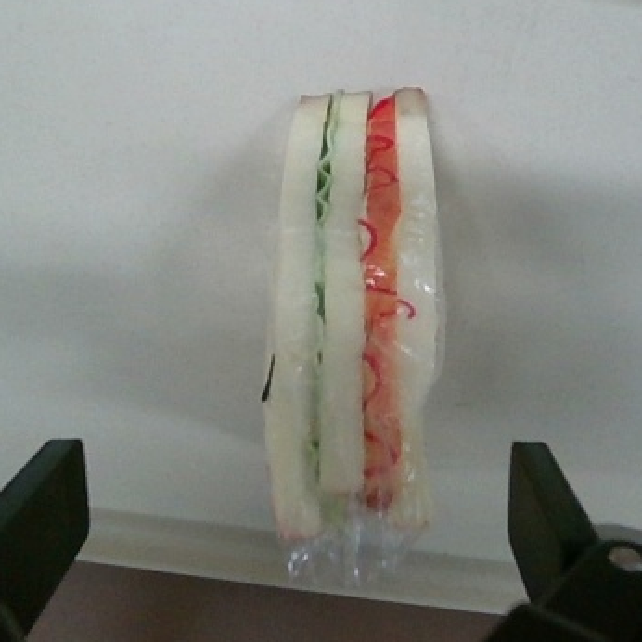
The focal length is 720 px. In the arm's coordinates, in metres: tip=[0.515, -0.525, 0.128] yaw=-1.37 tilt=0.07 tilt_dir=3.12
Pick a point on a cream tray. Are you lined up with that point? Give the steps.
Cream tray: at (58, 177)
Spot straight below the gripper: (314, 385)
Gap right in the image ~ -0.101 m
Gap up in the image ~ 0.043 m
Image right, in the arm's axes = (cos(yaw), sin(yaw)) = (cos(-1.37), sin(-1.37)) = (0.199, -0.980)
Image up, in the arm's axes = (-sin(yaw), cos(yaw)) = (0.980, 0.199)
Move = gap right * image right + gap up * image up = -0.101 * (0.199, -0.980) + 0.043 * (0.980, 0.199) = (0.022, 0.108) m
Goal = tip + move = (0.515, -0.525) + (0.022, 0.108) = (0.537, -0.417) m
Length of the move = sqrt(0.022**2 + 0.108**2) = 0.110 m
Lined up (within 0.02 m)? 0.110 >= 0.02, so no
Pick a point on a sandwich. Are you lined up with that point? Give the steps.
Sandwich: at (357, 333)
Spot straight below the gripper: (314, 385)
Gap right in the image ~ 0.012 m
Gap up in the image ~ 0.011 m
Image right, in the arm's axes = (cos(yaw), sin(yaw)) = (cos(-1.37), sin(-1.37)) = (0.199, -0.980)
Image up, in the arm's axes = (-sin(yaw), cos(yaw)) = (0.980, 0.199)
Move = gap right * image right + gap up * image up = 0.012 * (0.199, -0.980) + 0.011 * (0.980, 0.199) = (0.013, -0.010) m
Goal = tip + move = (0.515, -0.525) + (0.013, -0.010) = (0.528, -0.535) m
Length of the move = sqrt(0.013**2 + (-0.010)**2) = 0.016 m
Lined up (within 0.02 m)? 0.016 < 0.02, so yes
